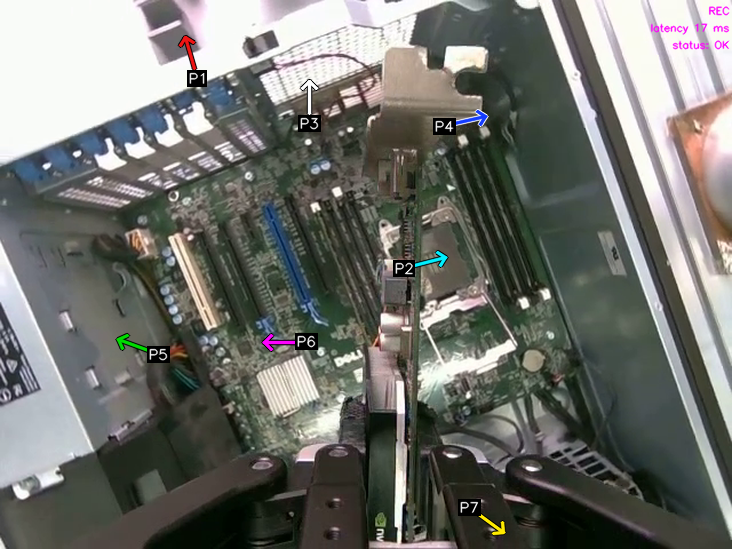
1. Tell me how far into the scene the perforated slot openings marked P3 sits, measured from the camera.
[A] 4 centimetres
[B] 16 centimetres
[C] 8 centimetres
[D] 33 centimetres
D
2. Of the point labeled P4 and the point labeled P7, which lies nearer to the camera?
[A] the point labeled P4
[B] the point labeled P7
B
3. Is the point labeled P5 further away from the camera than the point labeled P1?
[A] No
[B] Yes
A
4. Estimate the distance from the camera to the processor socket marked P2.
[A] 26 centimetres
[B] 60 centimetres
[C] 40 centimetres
C
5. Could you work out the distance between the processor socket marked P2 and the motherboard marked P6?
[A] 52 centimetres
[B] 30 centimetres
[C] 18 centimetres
C
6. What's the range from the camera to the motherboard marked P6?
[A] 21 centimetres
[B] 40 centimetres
B
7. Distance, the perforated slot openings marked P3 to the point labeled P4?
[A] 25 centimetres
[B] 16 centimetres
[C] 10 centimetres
B
